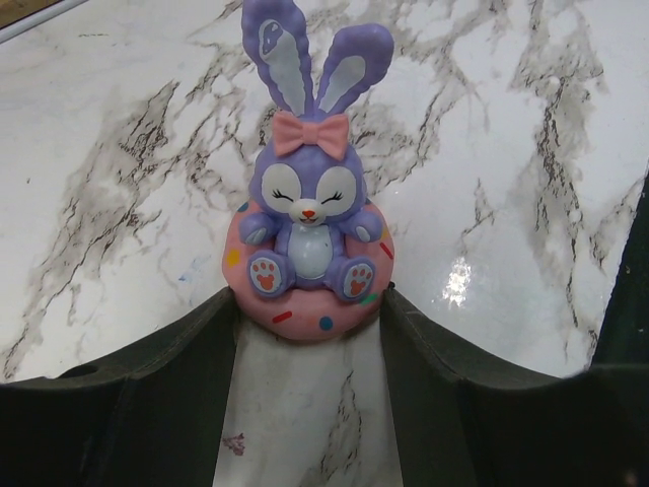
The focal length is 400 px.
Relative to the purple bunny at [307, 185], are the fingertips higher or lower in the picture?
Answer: Lower.
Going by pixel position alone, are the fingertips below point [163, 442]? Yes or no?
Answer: No.
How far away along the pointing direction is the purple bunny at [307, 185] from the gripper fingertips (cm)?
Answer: 0.7 cm.
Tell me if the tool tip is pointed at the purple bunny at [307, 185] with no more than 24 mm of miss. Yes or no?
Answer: No.
